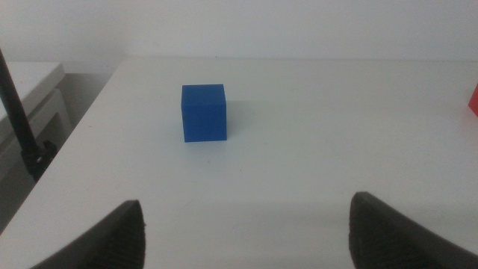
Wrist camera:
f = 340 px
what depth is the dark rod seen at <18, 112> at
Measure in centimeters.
42.8 centimeters
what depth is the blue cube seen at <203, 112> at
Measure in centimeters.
37.8 centimeters
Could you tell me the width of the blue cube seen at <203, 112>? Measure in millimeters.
49 millimeters
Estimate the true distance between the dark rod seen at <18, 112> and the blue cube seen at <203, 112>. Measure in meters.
0.245 meters
